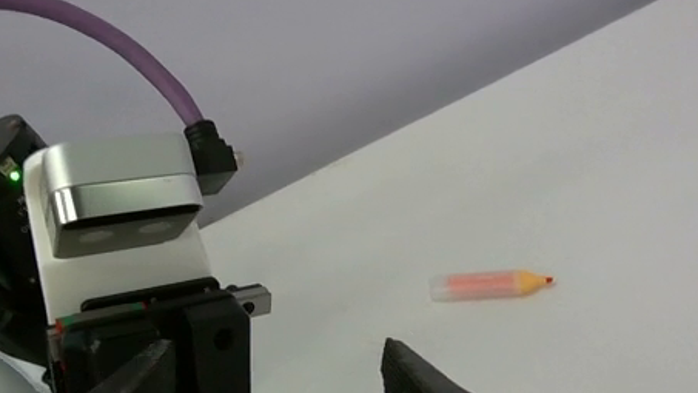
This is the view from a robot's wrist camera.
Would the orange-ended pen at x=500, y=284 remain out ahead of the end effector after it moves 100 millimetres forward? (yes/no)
Yes
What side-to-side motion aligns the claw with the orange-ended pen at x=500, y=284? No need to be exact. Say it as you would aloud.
Right one hundred ninety-one millimetres
